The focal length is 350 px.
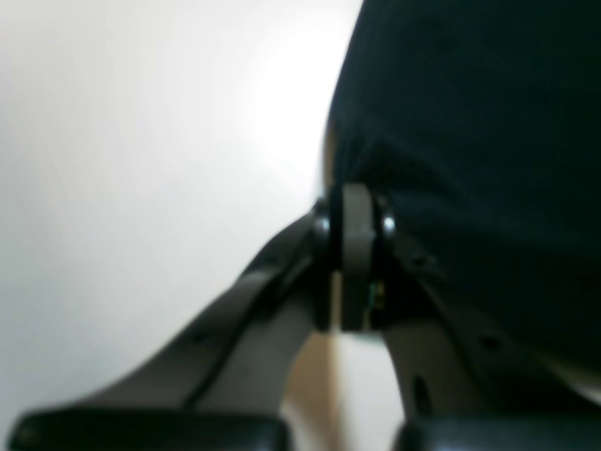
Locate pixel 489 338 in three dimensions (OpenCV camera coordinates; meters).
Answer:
(0.035, 0.021, 0.059)

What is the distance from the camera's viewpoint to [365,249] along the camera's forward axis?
0.306ft

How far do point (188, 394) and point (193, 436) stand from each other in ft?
0.038

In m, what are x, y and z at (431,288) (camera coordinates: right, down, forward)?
(0.029, 0.014, 0.072)

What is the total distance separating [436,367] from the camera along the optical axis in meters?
0.066

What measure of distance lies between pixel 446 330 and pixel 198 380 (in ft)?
0.144

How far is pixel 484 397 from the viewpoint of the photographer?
4.9 cm

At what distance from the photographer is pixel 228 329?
2.52 inches

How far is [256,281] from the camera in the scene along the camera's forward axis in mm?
77

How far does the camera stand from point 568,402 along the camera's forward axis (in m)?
0.046

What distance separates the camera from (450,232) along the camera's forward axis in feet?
0.524

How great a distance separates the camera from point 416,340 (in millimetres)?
76

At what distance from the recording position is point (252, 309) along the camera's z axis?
0.069 meters

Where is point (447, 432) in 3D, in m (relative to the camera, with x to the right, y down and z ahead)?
(0.017, 0.024, 0.038)
